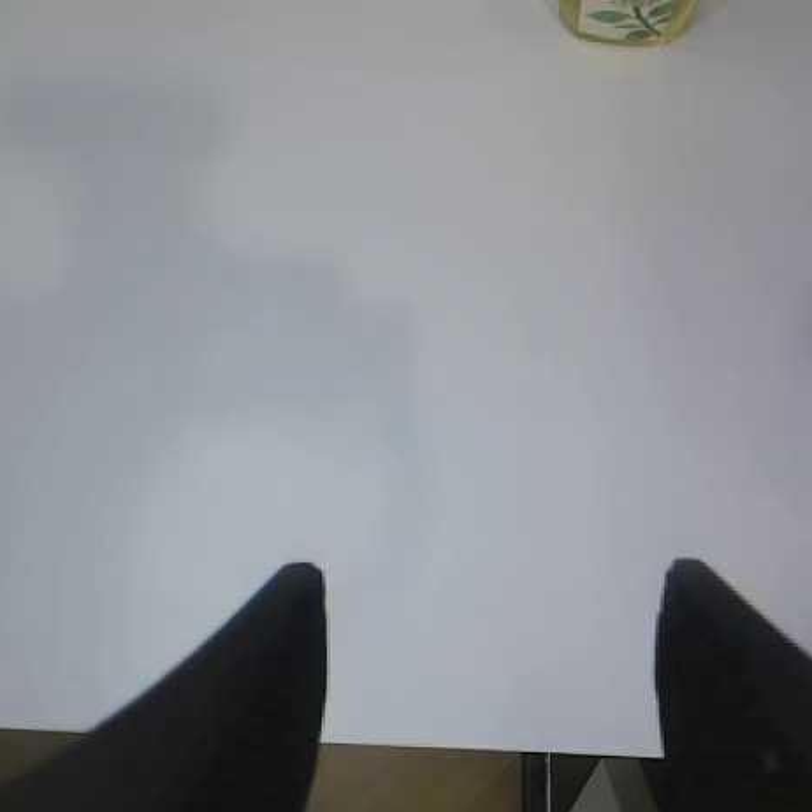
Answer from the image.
how should the end effector move to reach the bottle, relative to itself
(Unit: mm) -> right by 68 / up by 85 / forward by 313
